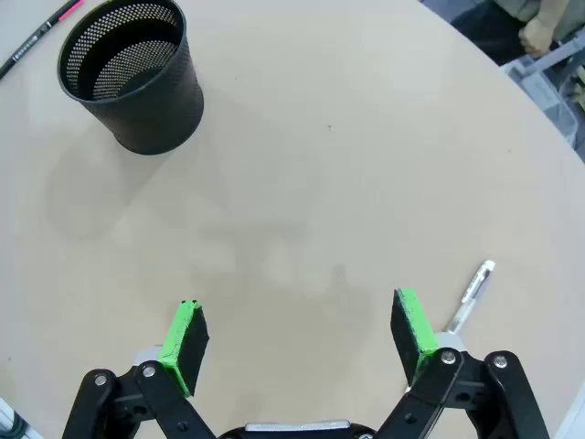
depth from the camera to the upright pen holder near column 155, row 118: 18.9 cm.
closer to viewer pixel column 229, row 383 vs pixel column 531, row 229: Pixel column 229, row 383.
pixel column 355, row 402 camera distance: 24.3 cm.
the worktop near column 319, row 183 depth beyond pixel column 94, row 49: 8.3 cm.
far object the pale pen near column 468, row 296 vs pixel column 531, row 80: Pixel column 531, row 80.
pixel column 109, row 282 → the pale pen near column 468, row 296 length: 30.1 cm.
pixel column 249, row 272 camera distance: 24.2 cm.
